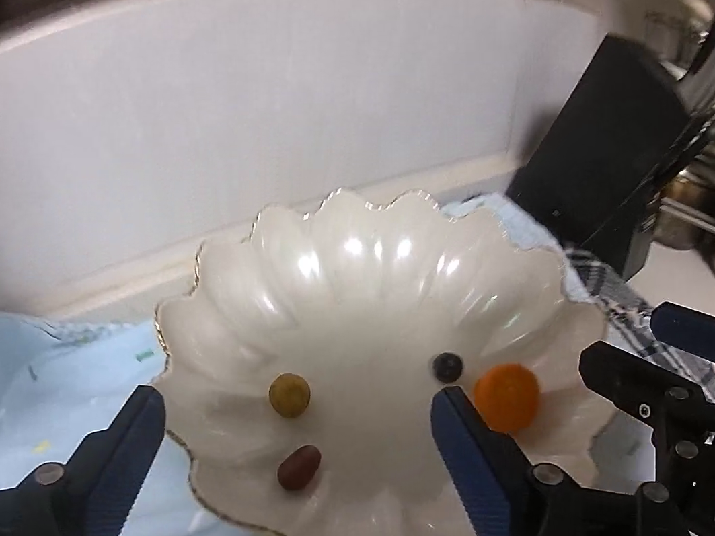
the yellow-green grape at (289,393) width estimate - 1.0 inches
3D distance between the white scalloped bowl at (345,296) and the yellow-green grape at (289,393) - 4.2 inches
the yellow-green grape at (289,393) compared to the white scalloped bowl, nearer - The yellow-green grape
